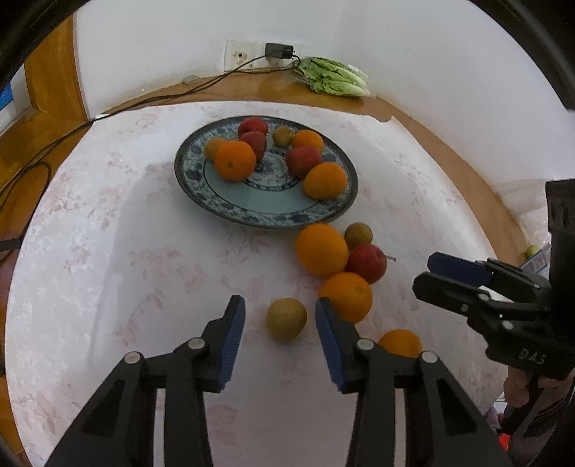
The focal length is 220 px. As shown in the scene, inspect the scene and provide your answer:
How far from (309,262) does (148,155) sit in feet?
0.680

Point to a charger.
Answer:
[279,50]

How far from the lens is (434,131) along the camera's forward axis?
47.9cm

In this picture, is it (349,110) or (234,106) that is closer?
(234,106)

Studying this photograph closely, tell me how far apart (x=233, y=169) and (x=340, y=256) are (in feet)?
0.358

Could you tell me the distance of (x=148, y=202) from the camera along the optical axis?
6.53 inches

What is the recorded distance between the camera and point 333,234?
143mm

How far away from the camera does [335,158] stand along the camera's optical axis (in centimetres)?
22.5

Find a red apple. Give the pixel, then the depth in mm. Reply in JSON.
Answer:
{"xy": [366, 263], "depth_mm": 140}

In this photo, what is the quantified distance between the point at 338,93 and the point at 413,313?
488 mm

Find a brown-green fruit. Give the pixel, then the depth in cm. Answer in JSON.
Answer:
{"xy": [286, 319], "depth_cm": 11.8}

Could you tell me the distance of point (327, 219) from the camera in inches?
6.47

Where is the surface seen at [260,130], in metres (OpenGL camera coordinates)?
(-0.018, 0.119, -0.205)

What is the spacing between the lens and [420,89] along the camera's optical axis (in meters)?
0.430

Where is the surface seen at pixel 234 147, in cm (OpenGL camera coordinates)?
(-3.6, 8.1, -16.8)

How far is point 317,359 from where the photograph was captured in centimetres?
12.6

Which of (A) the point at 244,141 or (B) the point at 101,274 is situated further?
(A) the point at 244,141

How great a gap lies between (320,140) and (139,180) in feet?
0.616

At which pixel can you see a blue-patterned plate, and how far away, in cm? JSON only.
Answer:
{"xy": [259, 208], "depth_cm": 17.6}

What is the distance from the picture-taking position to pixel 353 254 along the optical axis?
0.149 m

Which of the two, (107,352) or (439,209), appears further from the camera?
(439,209)

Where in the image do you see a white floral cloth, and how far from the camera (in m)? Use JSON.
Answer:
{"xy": [125, 272], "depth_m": 0.130}
